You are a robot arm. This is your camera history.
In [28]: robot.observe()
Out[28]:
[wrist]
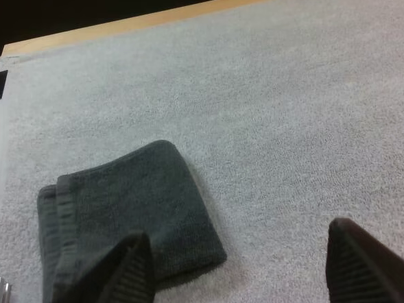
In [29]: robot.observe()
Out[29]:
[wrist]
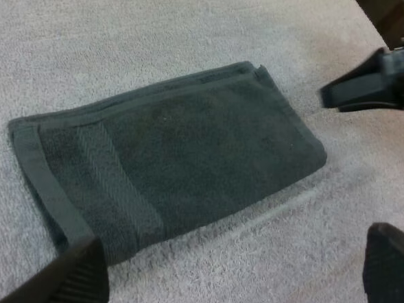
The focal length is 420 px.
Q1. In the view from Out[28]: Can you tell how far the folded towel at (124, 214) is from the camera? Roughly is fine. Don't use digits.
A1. Three hundred sixty-six millimetres.

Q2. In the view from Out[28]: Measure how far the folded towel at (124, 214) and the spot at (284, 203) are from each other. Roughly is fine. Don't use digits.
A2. One hundred forty-four millimetres.

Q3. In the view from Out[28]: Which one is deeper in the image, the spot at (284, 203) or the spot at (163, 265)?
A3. The spot at (284, 203).

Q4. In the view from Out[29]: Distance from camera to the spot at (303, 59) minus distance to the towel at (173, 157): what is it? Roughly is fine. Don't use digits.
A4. One hundred sixty-two millimetres.

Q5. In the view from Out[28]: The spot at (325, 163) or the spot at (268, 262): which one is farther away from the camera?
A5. The spot at (325, 163).

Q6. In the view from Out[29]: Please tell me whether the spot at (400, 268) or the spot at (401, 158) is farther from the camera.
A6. The spot at (401, 158).

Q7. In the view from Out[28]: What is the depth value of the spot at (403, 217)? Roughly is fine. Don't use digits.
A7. Three hundred forty-eight millimetres.

